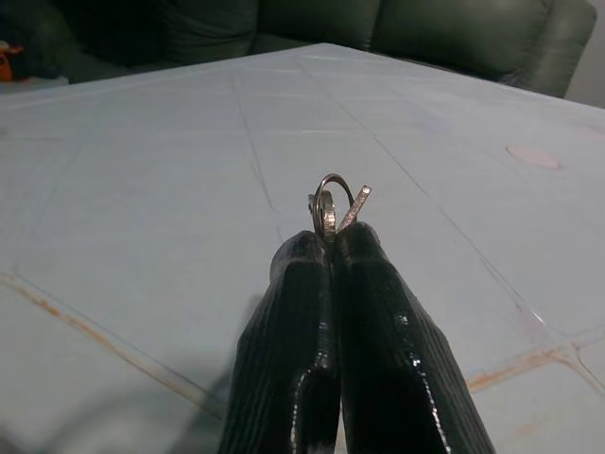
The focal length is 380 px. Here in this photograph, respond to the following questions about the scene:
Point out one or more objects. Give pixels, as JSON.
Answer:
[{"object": "key ring", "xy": [332, 201]}]

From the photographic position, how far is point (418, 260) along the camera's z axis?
0.198 m

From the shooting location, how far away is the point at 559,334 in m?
0.172

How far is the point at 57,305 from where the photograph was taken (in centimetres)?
14.6

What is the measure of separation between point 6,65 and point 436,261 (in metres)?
1.308

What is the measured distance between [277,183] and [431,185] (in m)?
0.114

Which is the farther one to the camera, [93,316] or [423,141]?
[423,141]

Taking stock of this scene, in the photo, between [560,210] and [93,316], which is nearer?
[93,316]

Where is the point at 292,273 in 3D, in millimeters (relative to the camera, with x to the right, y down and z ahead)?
(-2, 10, 73)

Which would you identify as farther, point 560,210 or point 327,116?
point 327,116

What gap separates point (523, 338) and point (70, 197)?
231 mm

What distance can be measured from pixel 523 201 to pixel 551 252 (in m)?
0.062

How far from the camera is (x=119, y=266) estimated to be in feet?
0.546

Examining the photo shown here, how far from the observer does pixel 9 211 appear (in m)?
0.180

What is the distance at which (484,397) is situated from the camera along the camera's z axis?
0.446 feet

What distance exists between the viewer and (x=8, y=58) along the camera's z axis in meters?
1.051

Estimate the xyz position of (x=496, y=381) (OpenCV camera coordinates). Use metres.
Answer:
(0.073, 0.061, 0.143)

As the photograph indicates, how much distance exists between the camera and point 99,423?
11.3cm
